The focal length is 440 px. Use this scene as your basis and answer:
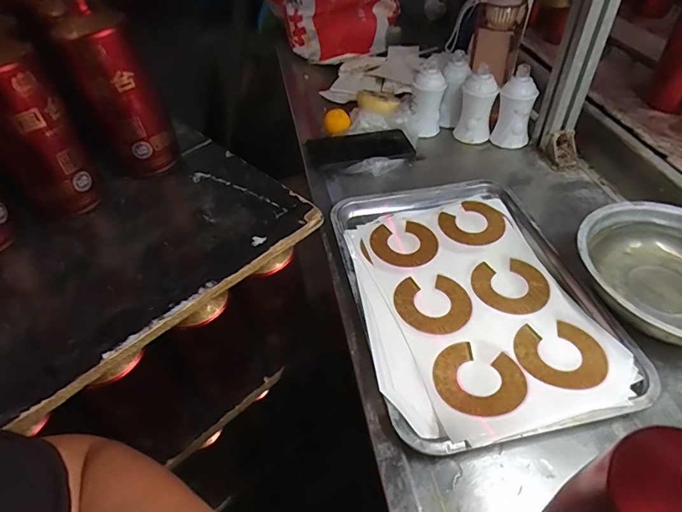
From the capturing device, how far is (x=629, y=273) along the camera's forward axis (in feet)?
1.66

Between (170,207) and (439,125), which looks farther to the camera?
(439,125)

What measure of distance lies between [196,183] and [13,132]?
0.605ft

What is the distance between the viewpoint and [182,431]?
53.4 cm

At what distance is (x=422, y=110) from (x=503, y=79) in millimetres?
131

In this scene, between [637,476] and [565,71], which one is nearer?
[637,476]

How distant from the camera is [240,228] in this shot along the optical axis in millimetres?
473

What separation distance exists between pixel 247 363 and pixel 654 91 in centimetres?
77.9

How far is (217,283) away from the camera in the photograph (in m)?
0.42

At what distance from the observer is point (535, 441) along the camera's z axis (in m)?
0.38

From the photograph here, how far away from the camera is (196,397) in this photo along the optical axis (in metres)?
0.54

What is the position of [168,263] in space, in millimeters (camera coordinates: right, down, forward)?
(-177, 8, 451)

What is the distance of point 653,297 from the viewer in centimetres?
48.5

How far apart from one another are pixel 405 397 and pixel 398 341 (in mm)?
63

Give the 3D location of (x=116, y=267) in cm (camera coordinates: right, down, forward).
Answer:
(-23.6, 1.2, 46.1)

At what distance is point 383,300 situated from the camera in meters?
0.48

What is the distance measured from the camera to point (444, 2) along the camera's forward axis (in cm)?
117.4

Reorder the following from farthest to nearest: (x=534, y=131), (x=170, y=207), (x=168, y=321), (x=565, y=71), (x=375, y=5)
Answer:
(x=375, y=5) → (x=534, y=131) → (x=565, y=71) → (x=170, y=207) → (x=168, y=321)

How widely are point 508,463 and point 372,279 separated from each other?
22.6 centimetres

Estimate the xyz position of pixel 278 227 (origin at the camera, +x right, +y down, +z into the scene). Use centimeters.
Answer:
(-6.6, -3.0, 47.0)

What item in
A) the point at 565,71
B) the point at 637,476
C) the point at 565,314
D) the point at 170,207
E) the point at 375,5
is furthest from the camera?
the point at 375,5

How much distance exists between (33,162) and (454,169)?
0.59 m

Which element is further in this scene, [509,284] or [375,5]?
[375,5]
